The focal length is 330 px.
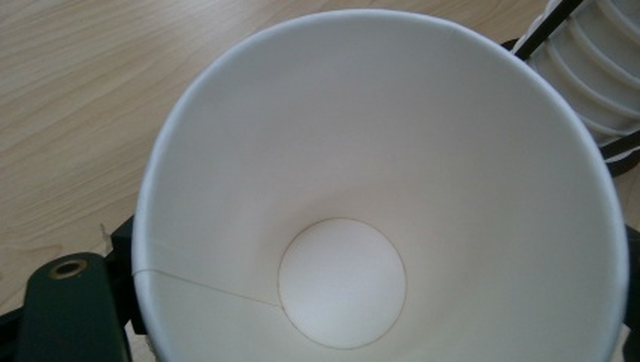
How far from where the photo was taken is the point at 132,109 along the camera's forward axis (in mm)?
189

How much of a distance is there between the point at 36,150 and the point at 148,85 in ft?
0.22

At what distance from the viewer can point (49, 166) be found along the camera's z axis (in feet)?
0.56

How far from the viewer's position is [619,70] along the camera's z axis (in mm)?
135

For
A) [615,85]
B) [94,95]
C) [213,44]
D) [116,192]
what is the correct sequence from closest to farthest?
1. [615,85]
2. [116,192]
3. [94,95]
4. [213,44]

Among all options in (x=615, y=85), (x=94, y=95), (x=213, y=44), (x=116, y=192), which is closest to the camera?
(x=615, y=85)

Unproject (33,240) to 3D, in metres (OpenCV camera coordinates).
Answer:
(-0.136, 0.029, 0.155)

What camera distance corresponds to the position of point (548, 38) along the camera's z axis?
15.8 cm

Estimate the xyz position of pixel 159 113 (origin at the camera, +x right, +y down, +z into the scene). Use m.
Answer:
(-0.092, -0.039, 0.189)

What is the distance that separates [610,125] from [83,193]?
0.26 metres

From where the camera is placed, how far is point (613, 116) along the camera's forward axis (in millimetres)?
150

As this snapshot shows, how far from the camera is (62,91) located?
0.624 feet

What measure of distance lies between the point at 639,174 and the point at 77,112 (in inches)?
13.23

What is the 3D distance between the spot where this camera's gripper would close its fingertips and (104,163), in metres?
0.14

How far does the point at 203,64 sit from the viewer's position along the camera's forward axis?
20.7 cm

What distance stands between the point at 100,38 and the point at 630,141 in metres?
0.30

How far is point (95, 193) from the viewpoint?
0.17m

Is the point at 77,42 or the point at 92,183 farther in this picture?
the point at 77,42

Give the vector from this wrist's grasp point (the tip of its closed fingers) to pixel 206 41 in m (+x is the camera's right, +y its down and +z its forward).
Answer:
(-0.085, -0.099, 0.103)

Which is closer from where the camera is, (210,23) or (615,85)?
(615,85)

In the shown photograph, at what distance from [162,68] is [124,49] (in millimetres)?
30

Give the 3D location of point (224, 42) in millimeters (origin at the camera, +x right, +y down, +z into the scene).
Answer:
(-62, -91, 216)

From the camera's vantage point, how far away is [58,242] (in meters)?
0.15

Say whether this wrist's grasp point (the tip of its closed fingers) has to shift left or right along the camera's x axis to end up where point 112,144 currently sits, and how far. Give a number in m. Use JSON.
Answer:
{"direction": "left", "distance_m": 0.124}

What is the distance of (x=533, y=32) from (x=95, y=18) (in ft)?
0.86

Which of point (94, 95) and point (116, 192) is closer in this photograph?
point (116, 192)
